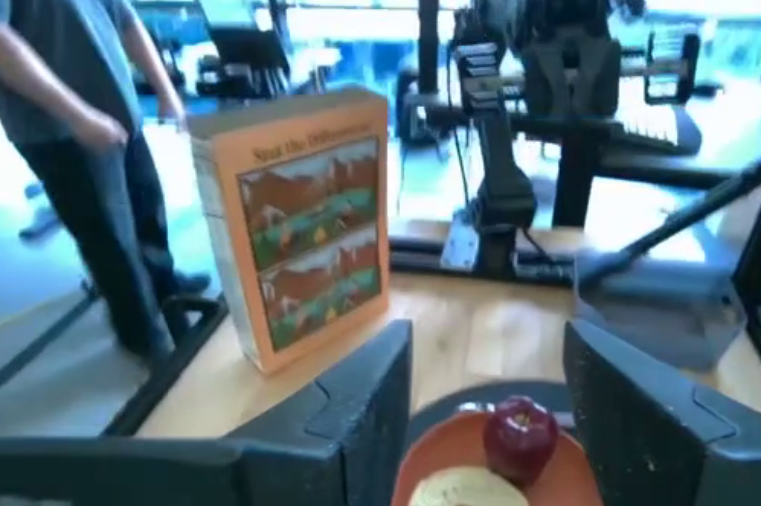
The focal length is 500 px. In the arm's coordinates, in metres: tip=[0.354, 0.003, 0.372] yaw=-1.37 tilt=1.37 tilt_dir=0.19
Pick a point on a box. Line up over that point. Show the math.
Box: pixel (288, 153)
Spot straight below the gripper: below the image
Error right in the image ≈ -0.157 m
Error up in the image ≈ 0.382 m
Image right, in the arm's axes = (cos(yaw), sin(yaw)) = (cos(-1.37), sin(-1.37)) = (0.199, -0.980)
Image up, in the arm's axes = (-sin(yaw), cos(yaw)) = (0.980, 0.199)
Move = error right · image right + error up · image up = -0.157 · (0.199, -0.980) + 0.382 · (0.980, 0.199) = (0.343, 0.230) m
New position = tip + move = (0.354, 0.003) + (0.343, 0.230) = (0.697, 0.233) m
Length of the move = √(0.343² + 0.230²) = 0.413 m
Lined up before moving (within 0.02 m)? 0.413 ≥ 0.02, so no
